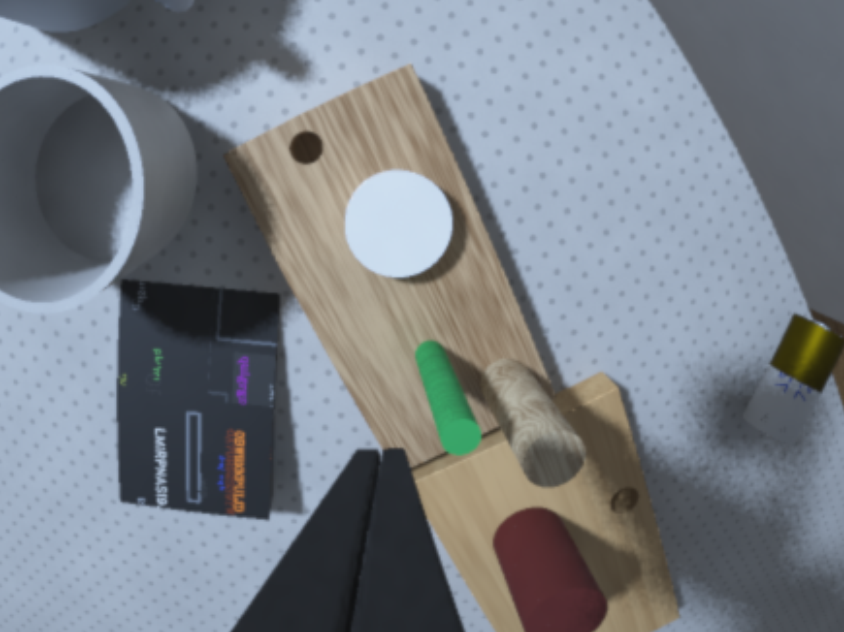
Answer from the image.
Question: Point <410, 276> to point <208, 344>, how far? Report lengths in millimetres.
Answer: 88

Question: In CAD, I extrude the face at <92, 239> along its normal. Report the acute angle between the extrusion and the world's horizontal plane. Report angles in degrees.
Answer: 90

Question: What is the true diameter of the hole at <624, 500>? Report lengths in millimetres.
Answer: 16

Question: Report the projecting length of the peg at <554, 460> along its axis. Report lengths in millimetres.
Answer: 62

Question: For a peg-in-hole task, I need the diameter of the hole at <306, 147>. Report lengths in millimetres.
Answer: 12

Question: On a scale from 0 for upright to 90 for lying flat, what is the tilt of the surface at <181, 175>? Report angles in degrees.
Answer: 1

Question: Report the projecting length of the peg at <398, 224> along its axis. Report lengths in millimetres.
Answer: 10

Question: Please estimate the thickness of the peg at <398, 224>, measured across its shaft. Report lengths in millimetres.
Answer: 37

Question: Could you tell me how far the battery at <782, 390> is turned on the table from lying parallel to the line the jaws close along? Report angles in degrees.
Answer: 66

